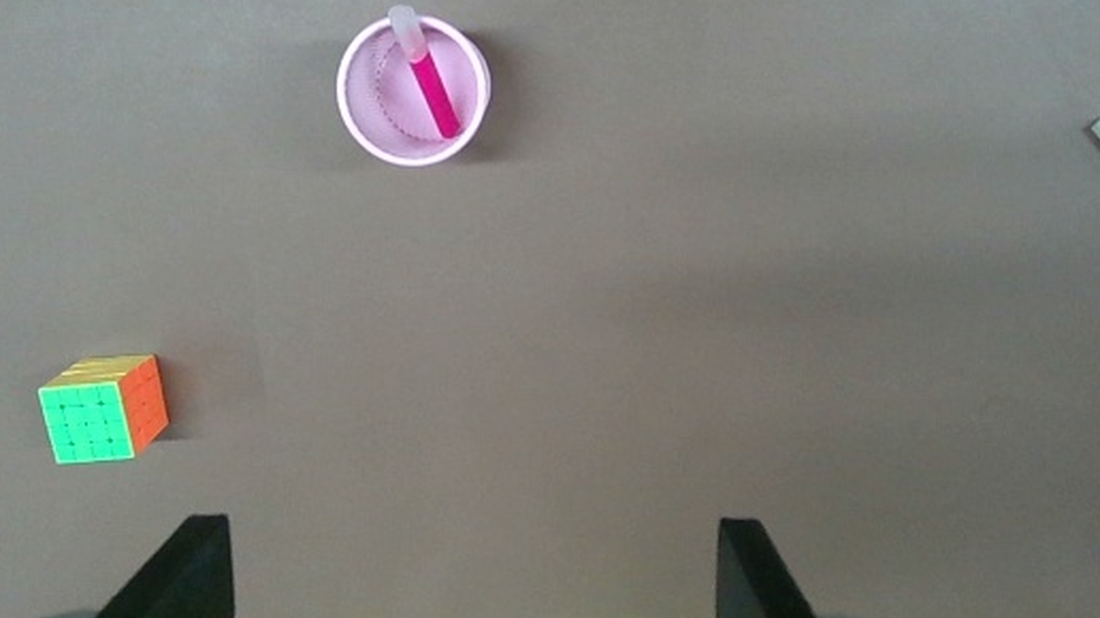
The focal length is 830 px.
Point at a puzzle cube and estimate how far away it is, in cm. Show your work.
Pixel: (105, 405)
Endpoints: (94, 359), (113, 460)
Size in pixels = sqrt((113 - 94)**2 + (460 - 359)**2) = 103 px
Physical size ~ 7.8 cm
Distance from the camera = focal length * physical size / size in pixels = 830 * 7.8 / 103 = 62.9 cm
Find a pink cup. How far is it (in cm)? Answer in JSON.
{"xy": [384, 109], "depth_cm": 58.7}
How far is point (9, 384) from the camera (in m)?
0.647
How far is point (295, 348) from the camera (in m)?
0.635
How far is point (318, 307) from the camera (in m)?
0.627
